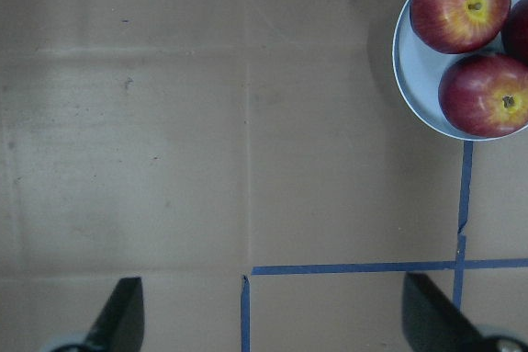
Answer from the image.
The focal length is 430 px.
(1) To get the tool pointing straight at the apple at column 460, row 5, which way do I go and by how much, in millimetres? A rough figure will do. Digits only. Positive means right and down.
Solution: (+170, -143)
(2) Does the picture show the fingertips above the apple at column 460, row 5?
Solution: no
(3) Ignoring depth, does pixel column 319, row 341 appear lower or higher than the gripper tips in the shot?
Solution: lower
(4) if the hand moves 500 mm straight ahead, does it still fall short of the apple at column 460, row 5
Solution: no
